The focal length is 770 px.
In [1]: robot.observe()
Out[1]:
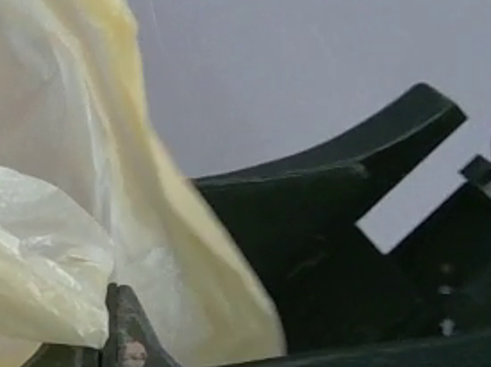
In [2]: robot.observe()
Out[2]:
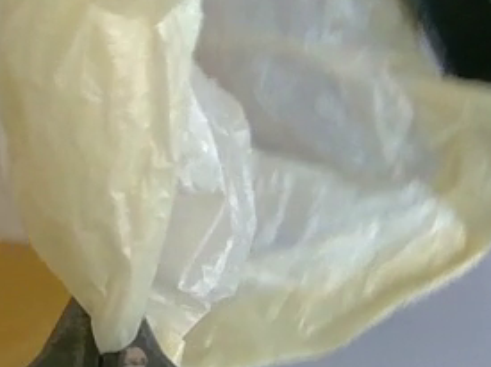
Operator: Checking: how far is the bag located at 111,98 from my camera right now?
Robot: 4.7 inches
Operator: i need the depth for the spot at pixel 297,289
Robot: 8.9 inches
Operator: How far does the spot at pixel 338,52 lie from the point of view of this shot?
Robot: 10.6 inches
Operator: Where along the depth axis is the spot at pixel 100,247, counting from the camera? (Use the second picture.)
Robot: 4.6 inches
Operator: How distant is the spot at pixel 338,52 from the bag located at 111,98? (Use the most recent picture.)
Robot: 6.4 inches
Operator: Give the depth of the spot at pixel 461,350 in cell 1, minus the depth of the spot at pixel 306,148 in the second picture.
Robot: -2.9 inches
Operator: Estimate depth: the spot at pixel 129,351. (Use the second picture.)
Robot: 4.2 inches
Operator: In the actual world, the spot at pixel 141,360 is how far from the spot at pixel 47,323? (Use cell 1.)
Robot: 1.0 inches
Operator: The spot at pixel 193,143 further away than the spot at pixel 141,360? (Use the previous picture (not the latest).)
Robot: yes
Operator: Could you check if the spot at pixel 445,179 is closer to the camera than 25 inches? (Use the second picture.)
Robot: yes
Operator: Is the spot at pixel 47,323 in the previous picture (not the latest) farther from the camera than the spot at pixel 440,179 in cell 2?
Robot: no
